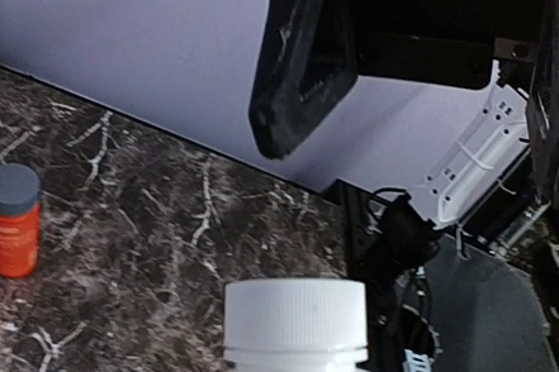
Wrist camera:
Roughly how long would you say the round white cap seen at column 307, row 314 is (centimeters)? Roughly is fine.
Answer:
It's 3cm long.
